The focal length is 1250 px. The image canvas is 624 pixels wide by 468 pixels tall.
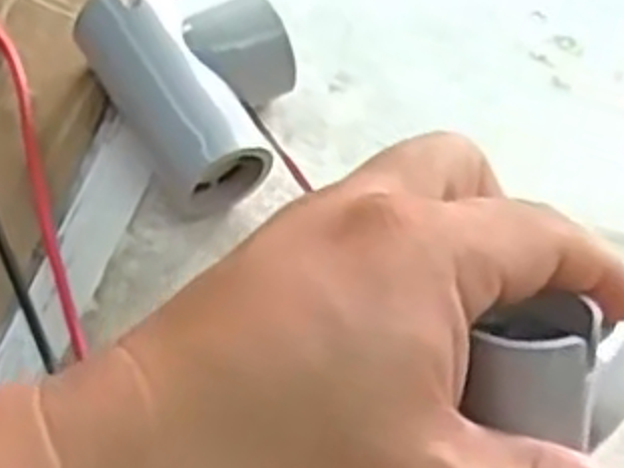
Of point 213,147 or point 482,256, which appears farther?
point 213,147

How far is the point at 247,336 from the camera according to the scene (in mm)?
244

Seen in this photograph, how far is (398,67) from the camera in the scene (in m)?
0.430

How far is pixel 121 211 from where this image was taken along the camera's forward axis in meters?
0.387

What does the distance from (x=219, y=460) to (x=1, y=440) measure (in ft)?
0.145

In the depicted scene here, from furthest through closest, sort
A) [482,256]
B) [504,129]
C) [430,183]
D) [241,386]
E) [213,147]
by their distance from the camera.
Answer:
1. [504,129]
2. [213,147]
3. [430,183]
4. [482,256]
5. [241,386]

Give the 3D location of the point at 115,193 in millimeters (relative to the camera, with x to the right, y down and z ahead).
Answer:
(-62, -13, 390)

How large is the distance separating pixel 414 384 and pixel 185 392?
1.77 inches

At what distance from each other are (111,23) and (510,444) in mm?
189

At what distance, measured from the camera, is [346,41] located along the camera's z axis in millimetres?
431

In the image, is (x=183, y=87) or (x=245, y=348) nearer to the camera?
(x=245, y=348)

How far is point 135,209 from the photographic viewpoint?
0.389 meters

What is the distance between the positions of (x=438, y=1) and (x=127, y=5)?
0.121m

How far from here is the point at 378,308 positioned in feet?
0.814

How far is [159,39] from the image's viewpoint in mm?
377

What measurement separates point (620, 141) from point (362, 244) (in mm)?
194

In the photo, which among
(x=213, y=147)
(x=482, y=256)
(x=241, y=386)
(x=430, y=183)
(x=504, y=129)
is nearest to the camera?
(x=241, y=386)

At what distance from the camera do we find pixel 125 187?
1.286 feet

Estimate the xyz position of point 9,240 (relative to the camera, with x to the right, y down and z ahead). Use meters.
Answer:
(-0.091, 0.002, 0.371)

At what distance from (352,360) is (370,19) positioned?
0.218m

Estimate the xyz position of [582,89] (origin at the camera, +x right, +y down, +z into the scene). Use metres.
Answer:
(0.092, -0.049, 0.433)

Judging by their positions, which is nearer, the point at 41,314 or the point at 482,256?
the point at 482,256

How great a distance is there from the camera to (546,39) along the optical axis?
443 mm
